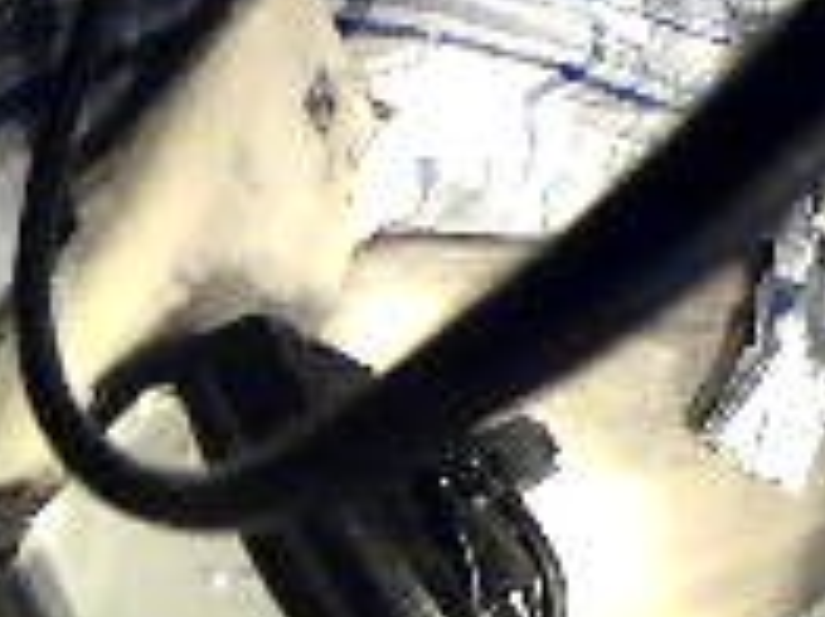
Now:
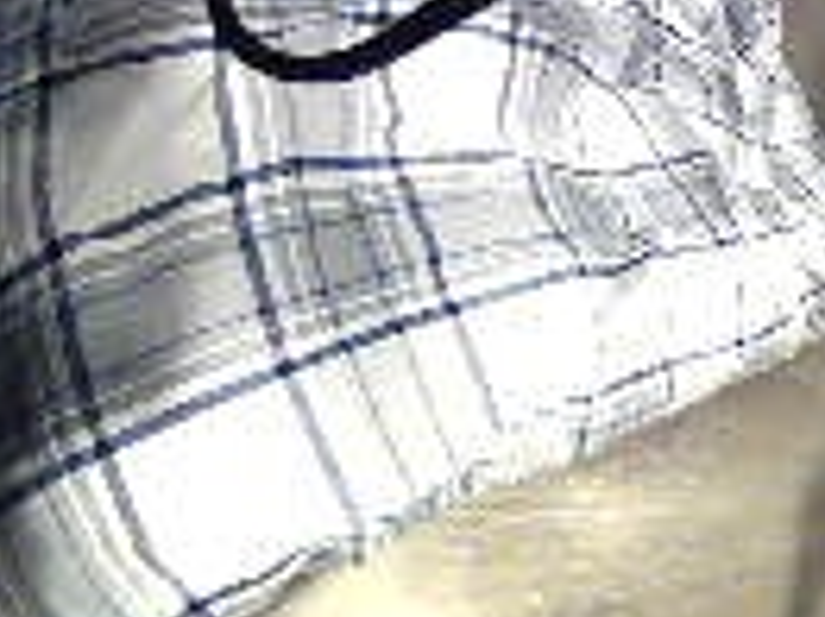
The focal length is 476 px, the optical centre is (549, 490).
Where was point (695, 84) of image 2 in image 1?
out of view
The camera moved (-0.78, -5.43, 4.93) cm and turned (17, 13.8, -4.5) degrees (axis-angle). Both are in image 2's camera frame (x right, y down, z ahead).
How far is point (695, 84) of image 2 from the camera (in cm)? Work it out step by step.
Same point in image 1: out of view, so can't triangulate
Depth ≈ 14.9 cm
